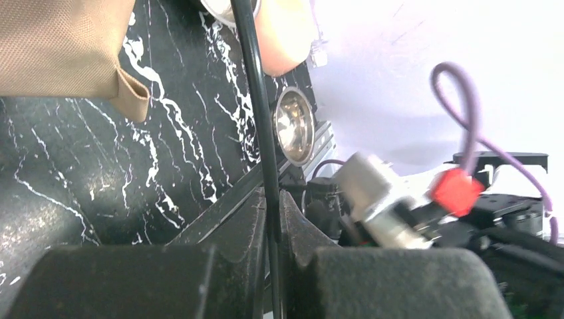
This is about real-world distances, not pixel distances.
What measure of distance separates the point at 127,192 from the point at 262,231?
23.3 cm

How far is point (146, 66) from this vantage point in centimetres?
30.3

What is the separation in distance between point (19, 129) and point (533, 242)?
38.9 centimetres

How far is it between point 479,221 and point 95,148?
0.344 metres

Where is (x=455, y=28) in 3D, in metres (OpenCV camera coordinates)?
(0.313, -0.233, 0.497)

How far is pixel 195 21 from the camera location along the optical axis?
0.362 metres

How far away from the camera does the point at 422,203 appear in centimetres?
15.1

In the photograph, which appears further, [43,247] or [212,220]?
[212,220]

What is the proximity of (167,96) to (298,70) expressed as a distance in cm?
33.7

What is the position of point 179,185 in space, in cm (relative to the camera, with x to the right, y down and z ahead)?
(-11.1, 2.6, 33.2)

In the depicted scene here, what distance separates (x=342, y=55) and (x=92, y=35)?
0.552 m

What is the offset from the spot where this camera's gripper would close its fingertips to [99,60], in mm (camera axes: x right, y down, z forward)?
(-80, -65, -17)

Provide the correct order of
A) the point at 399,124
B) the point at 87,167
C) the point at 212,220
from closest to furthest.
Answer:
the point at 87,167, the point at 212,220, the point at 399,124

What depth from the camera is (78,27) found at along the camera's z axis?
117 millimetres

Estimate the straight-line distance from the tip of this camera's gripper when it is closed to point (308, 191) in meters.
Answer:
0.294

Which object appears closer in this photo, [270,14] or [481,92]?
[270,14]

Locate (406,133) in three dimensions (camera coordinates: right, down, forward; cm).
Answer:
(28.4, -6.3, 62.9)

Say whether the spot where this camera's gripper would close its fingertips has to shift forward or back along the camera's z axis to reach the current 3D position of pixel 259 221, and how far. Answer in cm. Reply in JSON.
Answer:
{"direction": "back", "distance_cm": 4.9}

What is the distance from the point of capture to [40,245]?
220 mm

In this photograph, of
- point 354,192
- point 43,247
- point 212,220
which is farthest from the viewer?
point 212,220

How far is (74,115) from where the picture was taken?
24.3 cm

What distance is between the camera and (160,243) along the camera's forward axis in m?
0.308

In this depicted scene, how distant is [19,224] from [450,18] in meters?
0.640

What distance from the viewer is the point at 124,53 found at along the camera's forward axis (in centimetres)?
28.9

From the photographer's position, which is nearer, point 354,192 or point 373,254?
point 373,254

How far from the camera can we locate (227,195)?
0.399 meters

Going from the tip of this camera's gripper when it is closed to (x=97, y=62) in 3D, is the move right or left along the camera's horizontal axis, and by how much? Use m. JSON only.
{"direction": "left", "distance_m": 0.081}
